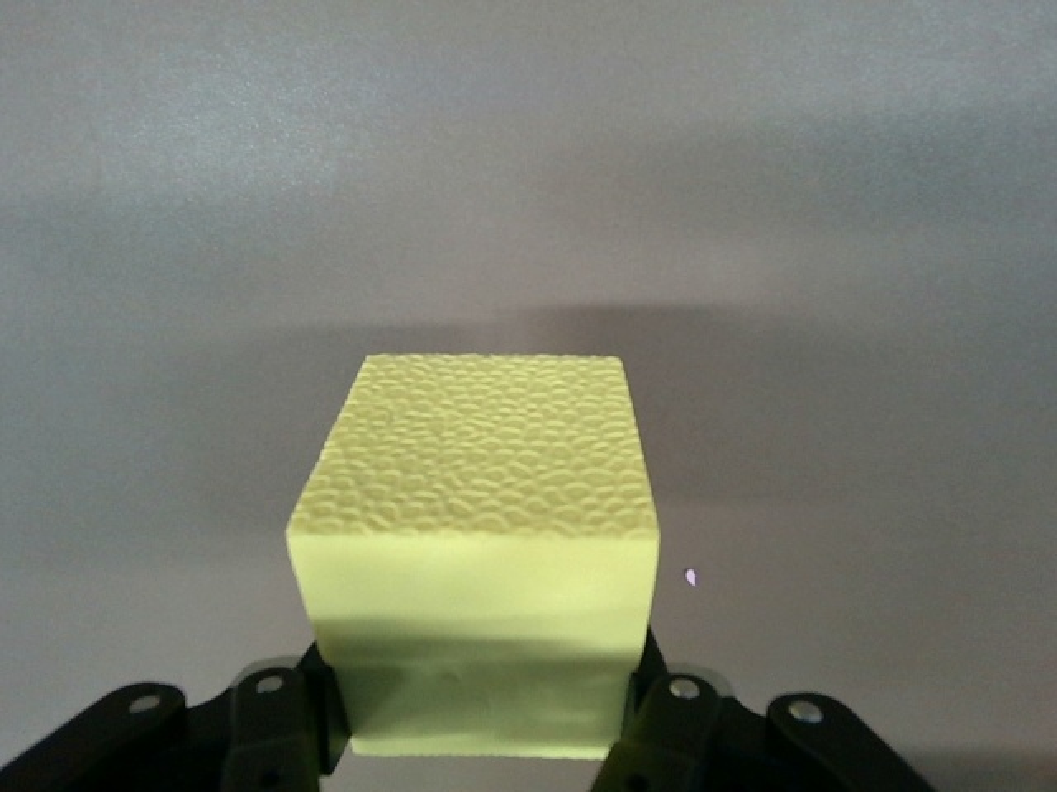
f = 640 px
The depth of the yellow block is 10.2 cm.
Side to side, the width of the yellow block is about 5.9 cm.
